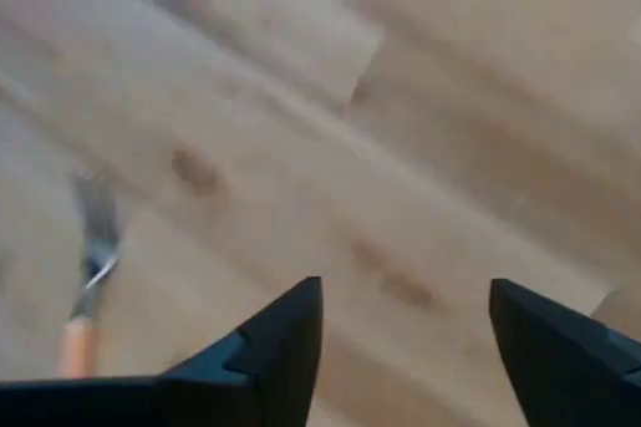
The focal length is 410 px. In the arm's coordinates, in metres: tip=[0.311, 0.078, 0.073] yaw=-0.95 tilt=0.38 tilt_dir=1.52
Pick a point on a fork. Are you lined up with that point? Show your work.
Fork: pixel (87, 280)
Going straight down, the gripper lands at: (454, 244)
Offset right in the image ≈ -0.220 m
Offset up in the image ≈ -0.033 m
Image right, in the arm's axes = (cos(yaw), sin(yaw)) = (cos(-0.95), sin(-0.95)) = (0.582, -0.813)
Image up, in the arm's axes = (-sin(yaw), cos(yaw)) = (0.813, 0.582)
Move = offset right × image right + offset up × image up = -0.220 × (0.582, -0.813) + (-0.033) × (0.813, 0.582) = (-0.155, 0.160) m
Goal = tip + move = (0.311, 0.078) + (-0.155, 0.160) = (0.156, 0.238) m
Length of the move = √((-0.155)² + 0.160²) = 0.223 m
Lined up (within 0.02 m)? 0.223 ≥ 0.02, so no
